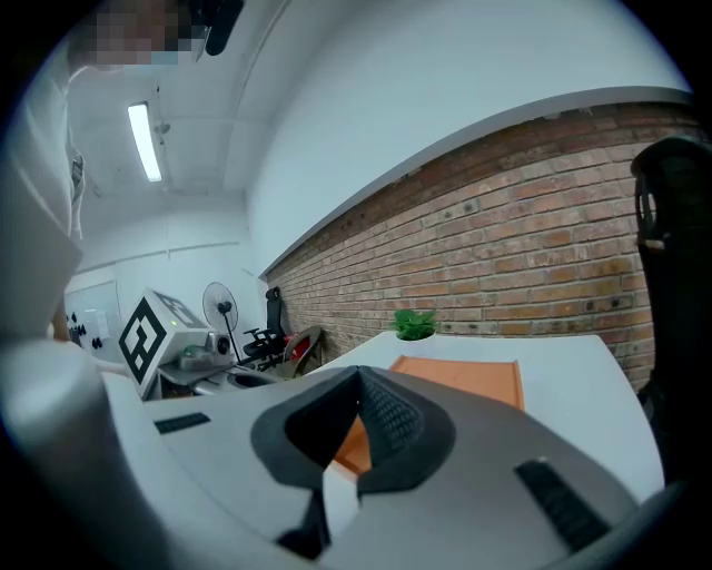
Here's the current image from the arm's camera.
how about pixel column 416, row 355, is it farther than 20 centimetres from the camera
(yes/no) yes
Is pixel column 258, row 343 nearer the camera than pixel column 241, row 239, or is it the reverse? pixel column 258, row 343
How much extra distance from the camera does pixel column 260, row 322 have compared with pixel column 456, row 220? about 225.5 centimetres
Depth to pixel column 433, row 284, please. about 71.6 centimetres
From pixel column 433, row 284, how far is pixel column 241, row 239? about 339.9 centimetres
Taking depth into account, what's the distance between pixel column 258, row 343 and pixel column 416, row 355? about 240.9 centimetres
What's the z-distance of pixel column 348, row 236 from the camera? about 107.1 centimetres
